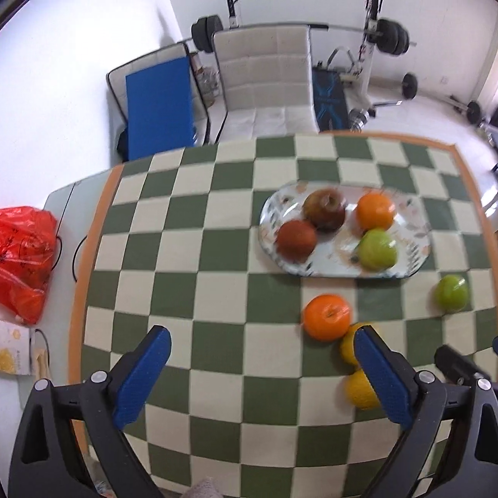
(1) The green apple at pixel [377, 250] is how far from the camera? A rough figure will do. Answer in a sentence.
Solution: The green apple at pixel [377, 250] has a depth from the camera of 0.29 m.
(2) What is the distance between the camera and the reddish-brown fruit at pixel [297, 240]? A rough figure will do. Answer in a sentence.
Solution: From where the picture was taken, the reddish-brown fruit at pixel [297, 240] is about 0.30 m away.
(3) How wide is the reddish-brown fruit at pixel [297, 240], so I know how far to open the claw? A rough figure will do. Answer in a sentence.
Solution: The reddish-brown fruit at pixel [297, 240] is approximately 0.05 m in width.
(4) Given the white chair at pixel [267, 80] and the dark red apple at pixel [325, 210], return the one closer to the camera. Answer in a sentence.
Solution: The nearer to the camera, of the white chair at pixel [267, 80] and the dark red apple at pixel [325, 210], is the dark red apple.
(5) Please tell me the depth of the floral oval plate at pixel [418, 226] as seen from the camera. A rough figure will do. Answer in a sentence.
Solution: Relative to the camera, the floral oval plate at pixel [418, 226] sits at a depth of 0.32 m.
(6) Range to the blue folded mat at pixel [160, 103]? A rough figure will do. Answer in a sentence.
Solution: Relative to the camera, the blue folded mat at pixel [160, 103] sits at a depth of 0.73 m.
